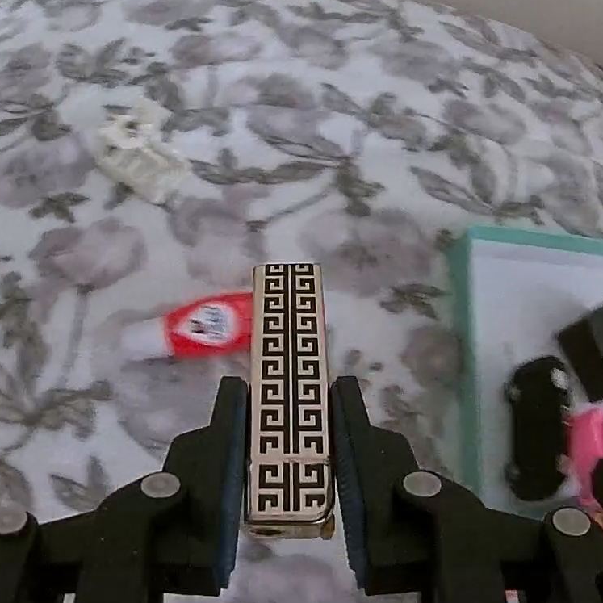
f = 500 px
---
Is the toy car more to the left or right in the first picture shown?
right
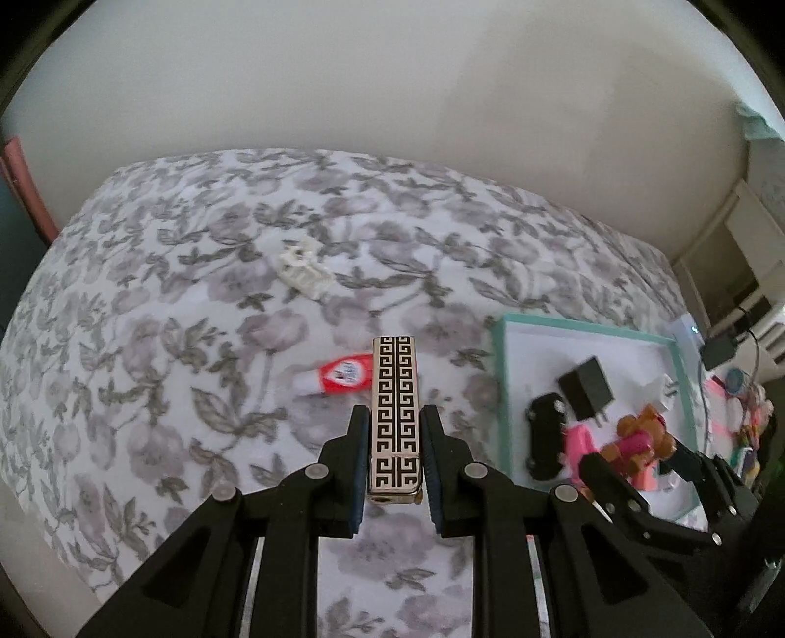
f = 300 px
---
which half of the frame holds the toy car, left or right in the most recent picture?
right
